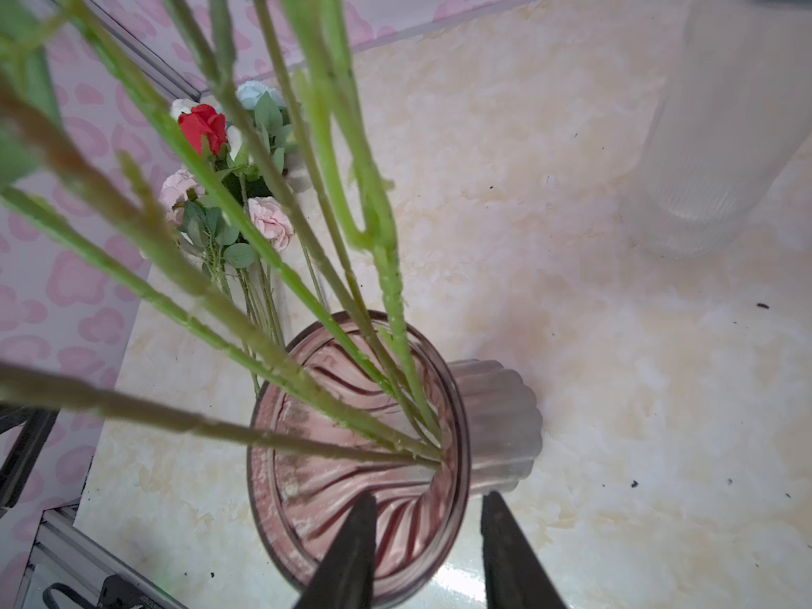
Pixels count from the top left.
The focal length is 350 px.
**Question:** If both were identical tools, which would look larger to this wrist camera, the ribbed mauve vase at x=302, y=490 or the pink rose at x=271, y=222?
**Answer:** the ribbed mauve vase

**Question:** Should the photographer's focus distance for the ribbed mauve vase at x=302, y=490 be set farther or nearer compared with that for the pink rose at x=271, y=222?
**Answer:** nearer

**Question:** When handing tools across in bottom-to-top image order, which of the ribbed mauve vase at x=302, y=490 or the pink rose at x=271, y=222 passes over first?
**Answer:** the ribbed mauve vase

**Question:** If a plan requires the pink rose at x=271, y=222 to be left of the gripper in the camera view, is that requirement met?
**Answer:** yes

